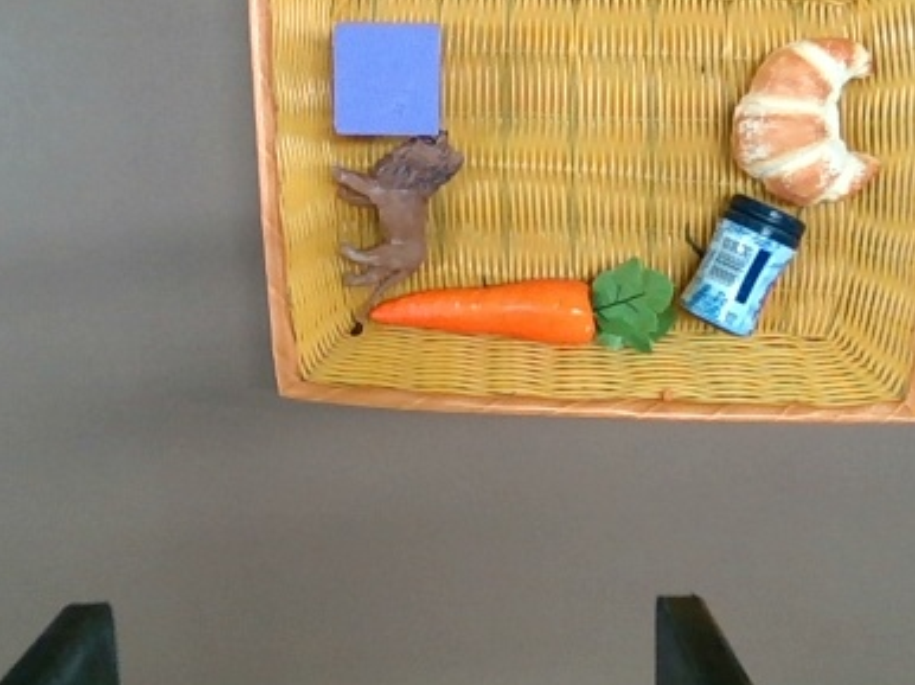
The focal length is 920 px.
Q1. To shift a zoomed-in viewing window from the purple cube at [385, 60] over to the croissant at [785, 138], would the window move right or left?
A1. right

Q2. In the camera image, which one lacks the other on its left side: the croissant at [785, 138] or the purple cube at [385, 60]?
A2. the purple cube

